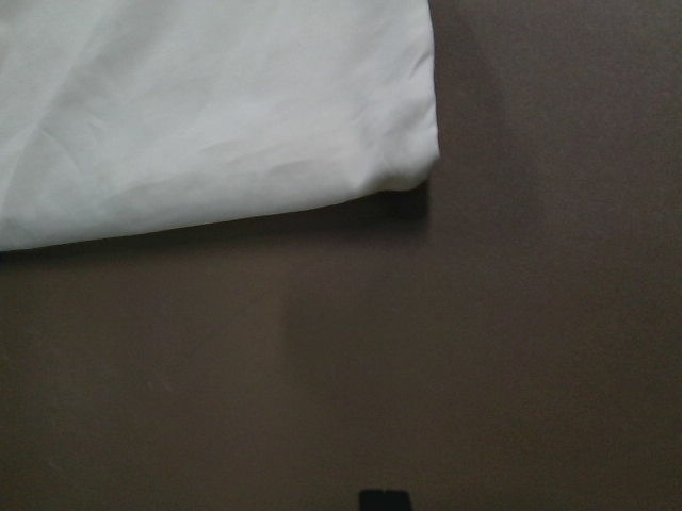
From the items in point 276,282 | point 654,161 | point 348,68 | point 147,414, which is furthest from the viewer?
point 147,414

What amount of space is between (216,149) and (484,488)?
165 millimetres

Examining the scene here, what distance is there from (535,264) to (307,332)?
94 mm

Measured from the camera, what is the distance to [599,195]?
0.167 m

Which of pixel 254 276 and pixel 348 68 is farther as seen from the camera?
pixel 254 276

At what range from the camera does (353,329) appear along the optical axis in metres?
0.199

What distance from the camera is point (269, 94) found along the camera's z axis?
0.661 ft

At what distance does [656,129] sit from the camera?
16.1 cm

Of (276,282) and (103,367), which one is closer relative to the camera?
(276,282)

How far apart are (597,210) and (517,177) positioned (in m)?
0.029

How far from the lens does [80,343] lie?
0.256 metres

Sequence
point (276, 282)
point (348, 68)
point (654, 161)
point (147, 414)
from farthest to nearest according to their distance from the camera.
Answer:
point (147, 414), point (276, 282), point (348, 68), point (654, 161)

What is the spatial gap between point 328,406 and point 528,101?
0.458ft

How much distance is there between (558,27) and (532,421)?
0.139 metres

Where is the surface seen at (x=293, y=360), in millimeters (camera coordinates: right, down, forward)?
(-21, 45, 208)

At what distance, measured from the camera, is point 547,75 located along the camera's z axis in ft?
0.577

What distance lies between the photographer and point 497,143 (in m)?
0.181

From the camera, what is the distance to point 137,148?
0.741 ft

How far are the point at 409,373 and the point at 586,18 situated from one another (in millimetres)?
142

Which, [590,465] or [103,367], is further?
[103,367]

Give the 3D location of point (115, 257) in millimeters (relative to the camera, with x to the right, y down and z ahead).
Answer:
(-115, 2, 251)

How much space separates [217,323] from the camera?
0.732 feet

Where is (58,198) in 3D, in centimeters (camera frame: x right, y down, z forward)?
(-14.0, -2.7, 24.2)
